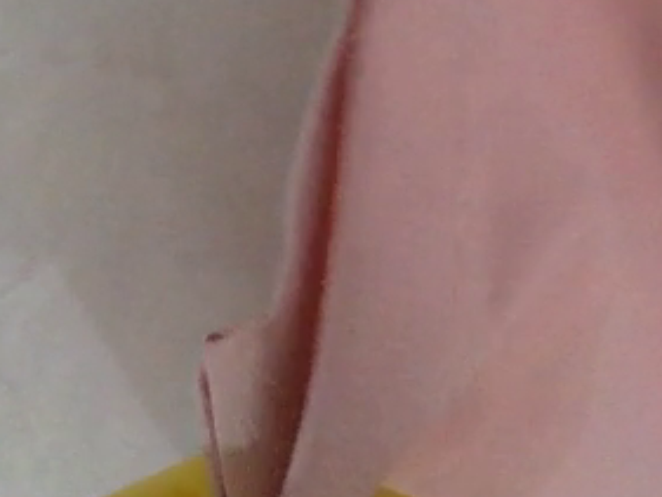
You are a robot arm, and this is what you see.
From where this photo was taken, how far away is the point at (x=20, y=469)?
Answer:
Estimated at 7.3 in.
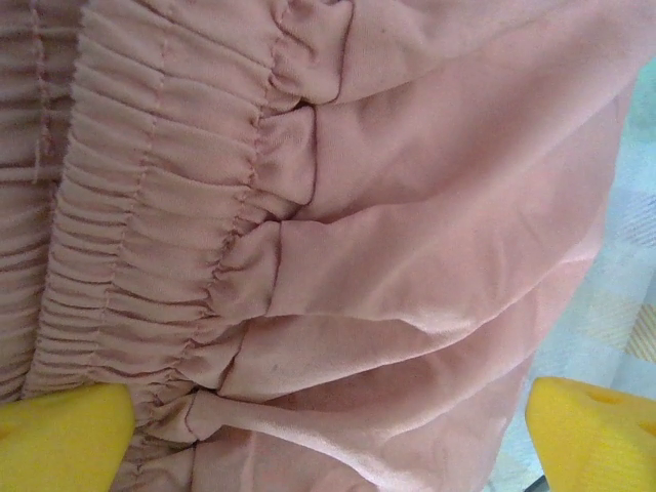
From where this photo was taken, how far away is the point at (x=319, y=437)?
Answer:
Estimated at 4.2 in.
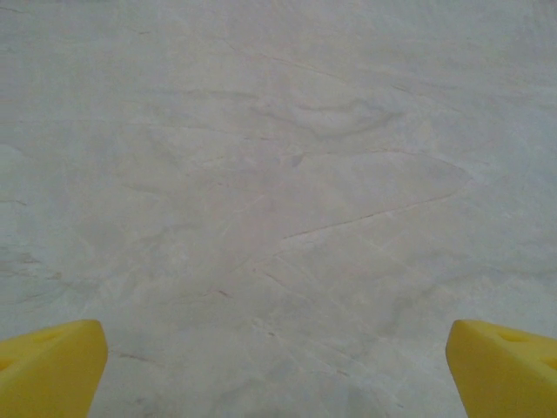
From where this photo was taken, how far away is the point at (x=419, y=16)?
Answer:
Estimated at 11.9 in.
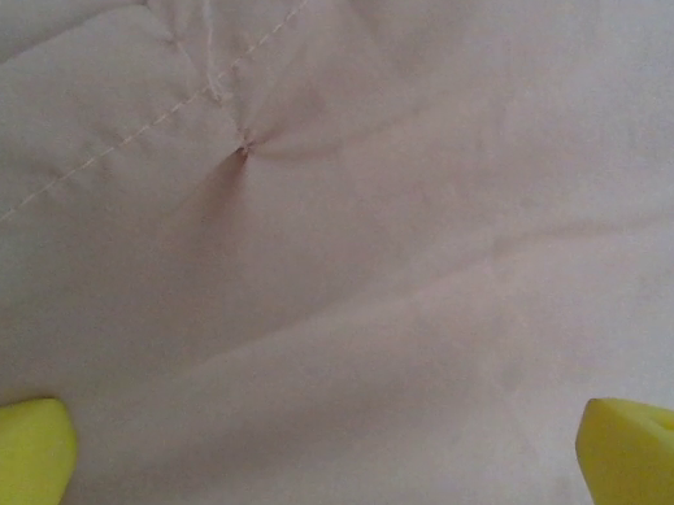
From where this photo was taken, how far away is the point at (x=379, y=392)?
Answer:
Estimated at 5.2 in.
